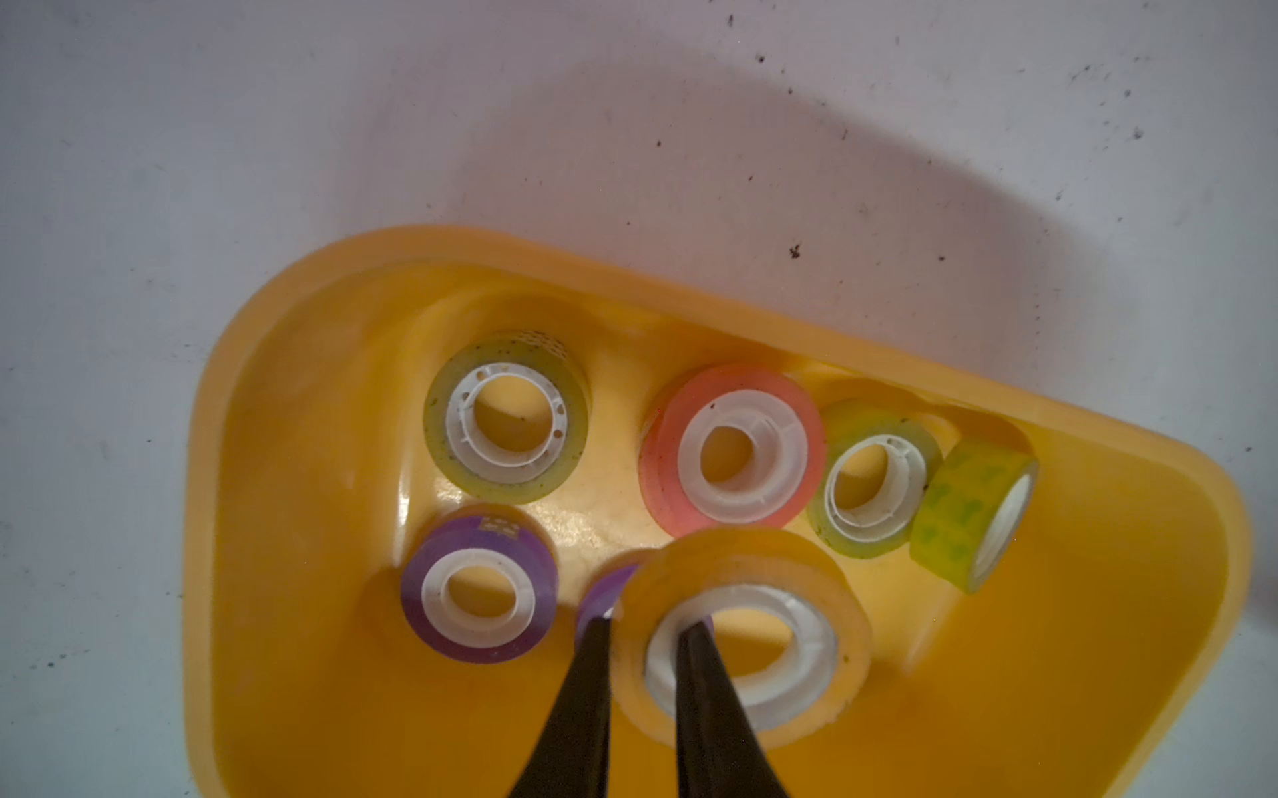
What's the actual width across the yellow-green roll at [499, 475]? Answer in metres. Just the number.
0.048
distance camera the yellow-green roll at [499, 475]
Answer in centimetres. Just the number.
14.0
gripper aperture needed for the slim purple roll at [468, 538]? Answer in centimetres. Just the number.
5.4
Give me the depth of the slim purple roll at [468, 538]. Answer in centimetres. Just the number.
15.3
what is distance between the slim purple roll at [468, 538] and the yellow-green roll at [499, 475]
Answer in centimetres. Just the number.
3.0
